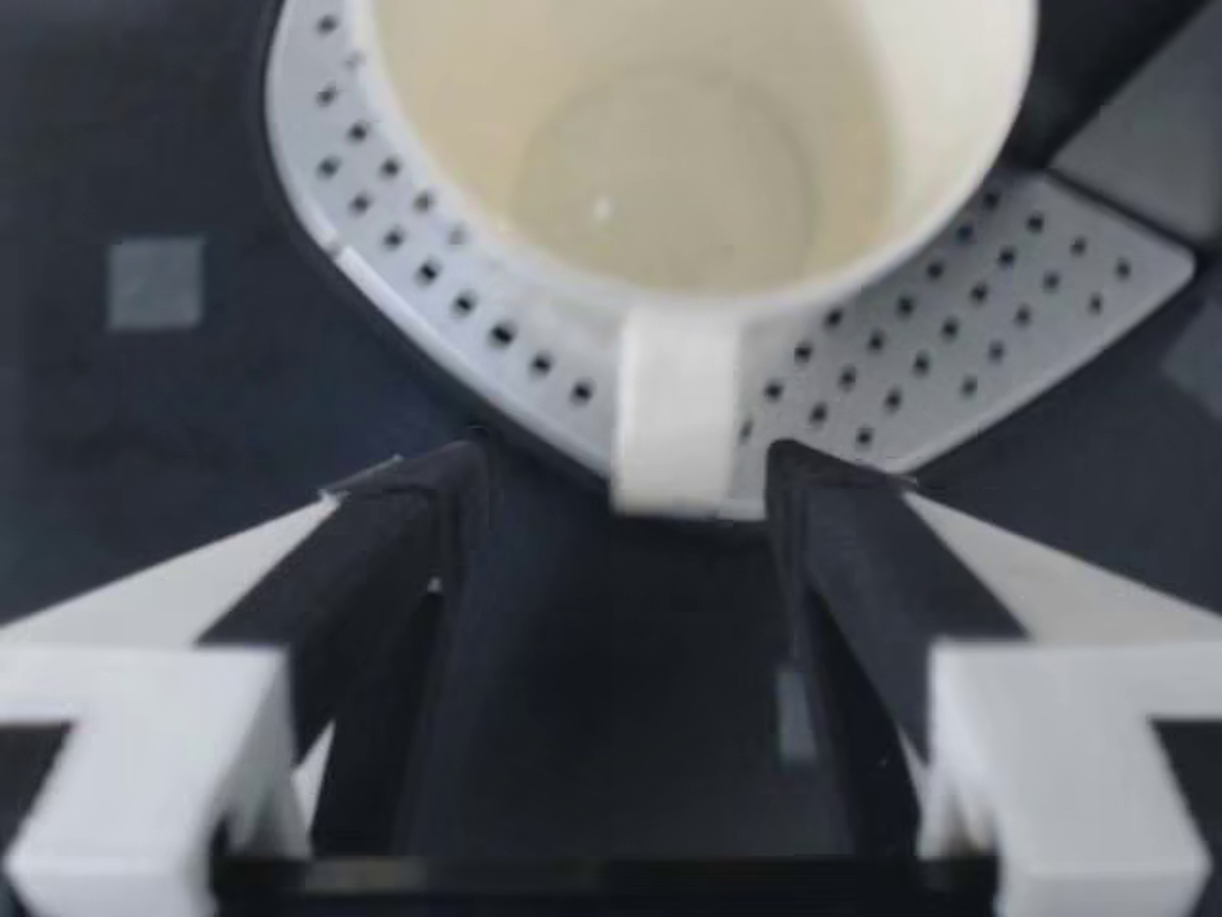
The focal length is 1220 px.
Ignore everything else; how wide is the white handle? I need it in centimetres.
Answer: approx. 1.4 cm
